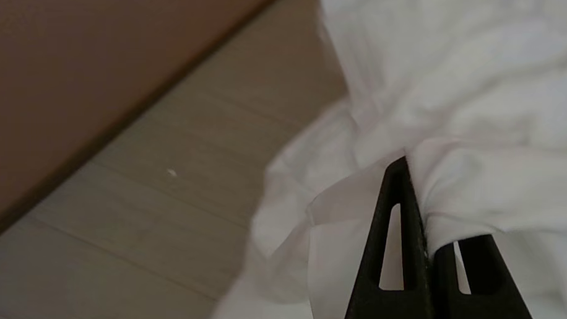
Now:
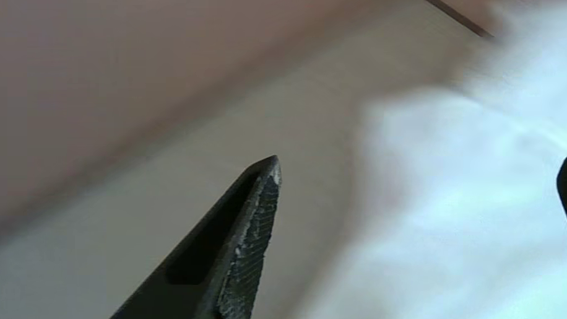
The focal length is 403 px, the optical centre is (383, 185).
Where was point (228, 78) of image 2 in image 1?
[147, 82]
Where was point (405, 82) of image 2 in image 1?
hidden
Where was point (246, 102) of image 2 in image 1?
[176, 104]
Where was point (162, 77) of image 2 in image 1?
[56, 93]
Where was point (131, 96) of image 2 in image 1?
[22, 121]
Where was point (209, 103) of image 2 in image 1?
[134, 113]
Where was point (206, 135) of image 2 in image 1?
[136, 148]
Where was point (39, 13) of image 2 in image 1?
out of view
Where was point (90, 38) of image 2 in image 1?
out of view
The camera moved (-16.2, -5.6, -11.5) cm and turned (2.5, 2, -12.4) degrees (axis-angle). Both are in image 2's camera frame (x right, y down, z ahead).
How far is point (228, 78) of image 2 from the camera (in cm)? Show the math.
Match in image 1: (147, 82)
Lens distortion: small
Without the rotation = (147, 82) rotated by (-2.5, -2, 12.4) degrees = (157, 49)
Disparity in x = 157 - 228 = -71 px
Pixels from centre = 157 - 383 = -226 px
Depth = (focal length * move right - pixels from centre * move ahead) / disparity = (403 * (-16.2) - (-226) * (-11.5)) / (-71) = (-6528.6 - 2599) / (-71) = -9127.6 / (-71) = 128.6 cm
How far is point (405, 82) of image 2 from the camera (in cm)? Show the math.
Match in image 1: hidden, so can't triangulate
Depth ~ 175.4 cm
